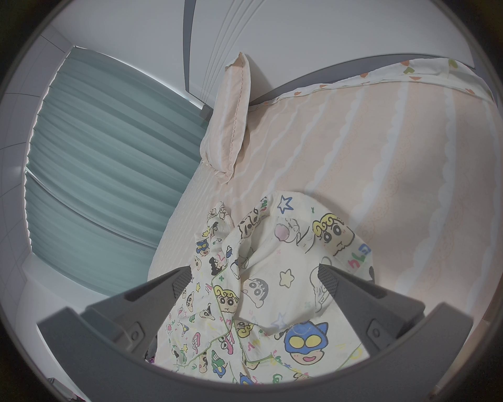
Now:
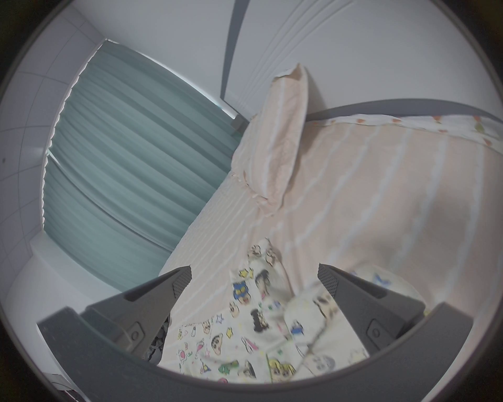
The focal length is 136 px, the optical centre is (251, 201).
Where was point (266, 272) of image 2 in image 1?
[216, 223]
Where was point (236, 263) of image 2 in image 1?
[201, 229]
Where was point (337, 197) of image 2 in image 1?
[270, 155]
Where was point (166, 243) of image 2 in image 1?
[150, 241]
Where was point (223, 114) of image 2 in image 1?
[191, 105]
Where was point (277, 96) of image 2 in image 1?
[225, 83]
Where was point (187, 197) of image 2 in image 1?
[164, 191]
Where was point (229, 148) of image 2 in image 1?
[198, 137]
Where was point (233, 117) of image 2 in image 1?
[201, 107]
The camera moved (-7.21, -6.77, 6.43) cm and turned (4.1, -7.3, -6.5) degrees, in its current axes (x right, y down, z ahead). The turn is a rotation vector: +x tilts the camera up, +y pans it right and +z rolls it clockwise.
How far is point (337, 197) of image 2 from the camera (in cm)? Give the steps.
Same point in image 1: (270, 155)
Lens distortion: too large to triangulate
Depth by eye ≈ 23.4 cm
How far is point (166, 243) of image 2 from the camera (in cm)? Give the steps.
Same point in image 1: (150, 241)
Lens distortion: too large to triangulate
Depth by eye ≈ 151.6 cm
